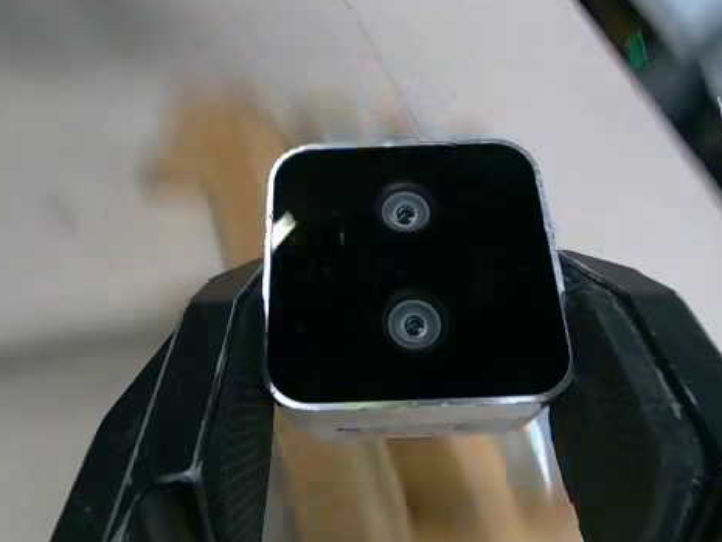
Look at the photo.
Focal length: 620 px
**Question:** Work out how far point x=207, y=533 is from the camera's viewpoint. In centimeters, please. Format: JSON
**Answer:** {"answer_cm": 6.3}

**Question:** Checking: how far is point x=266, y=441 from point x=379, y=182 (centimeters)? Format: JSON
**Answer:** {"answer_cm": 4.1}

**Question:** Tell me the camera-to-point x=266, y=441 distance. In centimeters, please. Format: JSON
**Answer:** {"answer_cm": 8.4}

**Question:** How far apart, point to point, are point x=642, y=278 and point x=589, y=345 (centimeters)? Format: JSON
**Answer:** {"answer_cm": 1.3}

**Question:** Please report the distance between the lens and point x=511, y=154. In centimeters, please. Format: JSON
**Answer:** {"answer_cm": 9.5}

